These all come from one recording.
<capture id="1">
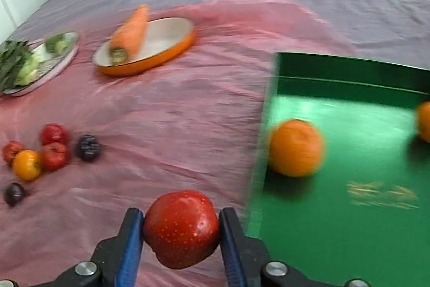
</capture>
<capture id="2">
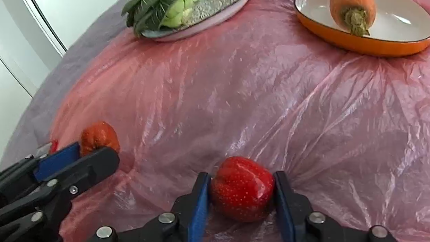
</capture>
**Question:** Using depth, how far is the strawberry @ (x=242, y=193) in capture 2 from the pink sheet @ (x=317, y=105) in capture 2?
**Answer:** It's about 7.7 cm.

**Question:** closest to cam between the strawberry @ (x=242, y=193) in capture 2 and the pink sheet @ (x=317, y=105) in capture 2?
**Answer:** The strawberry is closest.

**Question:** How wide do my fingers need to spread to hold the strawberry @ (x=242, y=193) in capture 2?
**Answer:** Around 3.2 cm across.

